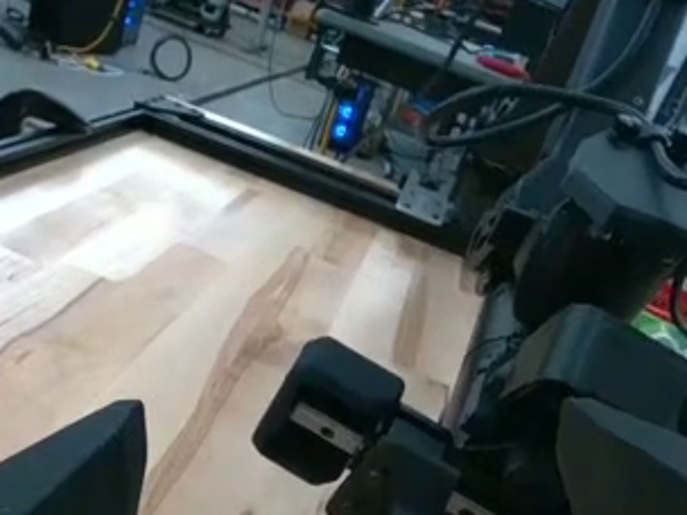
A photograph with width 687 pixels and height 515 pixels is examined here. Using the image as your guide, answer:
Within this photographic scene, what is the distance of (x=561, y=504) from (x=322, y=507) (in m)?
0.12

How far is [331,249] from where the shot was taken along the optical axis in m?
0.64

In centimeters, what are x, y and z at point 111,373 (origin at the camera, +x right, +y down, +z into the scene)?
(-11.9, 6.0, 36.6)

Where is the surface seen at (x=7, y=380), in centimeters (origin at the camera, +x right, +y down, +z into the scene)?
(-15.8, 5.8, 33.1)

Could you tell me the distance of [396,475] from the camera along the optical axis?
0.25 meters

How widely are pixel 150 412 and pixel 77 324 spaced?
8.1 cm

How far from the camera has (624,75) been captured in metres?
0.40

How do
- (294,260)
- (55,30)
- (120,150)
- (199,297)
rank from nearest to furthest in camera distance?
(199,297), (294,260), (120,150), (55,30)

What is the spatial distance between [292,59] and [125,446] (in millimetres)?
4676

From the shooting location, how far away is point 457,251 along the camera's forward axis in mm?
743

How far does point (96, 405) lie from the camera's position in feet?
1.11

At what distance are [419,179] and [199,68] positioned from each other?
3.75m

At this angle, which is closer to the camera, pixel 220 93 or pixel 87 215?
pixel 87 215

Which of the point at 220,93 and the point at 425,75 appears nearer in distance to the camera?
the point at 425,75

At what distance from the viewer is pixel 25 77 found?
3626mm

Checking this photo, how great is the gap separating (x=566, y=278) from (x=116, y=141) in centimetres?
52.7

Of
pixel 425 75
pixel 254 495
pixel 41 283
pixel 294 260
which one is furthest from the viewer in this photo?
pixel 425 75

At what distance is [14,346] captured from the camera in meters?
0.36

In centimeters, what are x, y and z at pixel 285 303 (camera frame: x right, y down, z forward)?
(-4.1, 3.3, 51.0)

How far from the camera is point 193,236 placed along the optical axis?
0.56 meters

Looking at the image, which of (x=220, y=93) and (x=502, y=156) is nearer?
(x=502, y=156)

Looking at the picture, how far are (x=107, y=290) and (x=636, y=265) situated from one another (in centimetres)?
30.6

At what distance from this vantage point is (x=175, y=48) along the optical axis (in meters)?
4.51
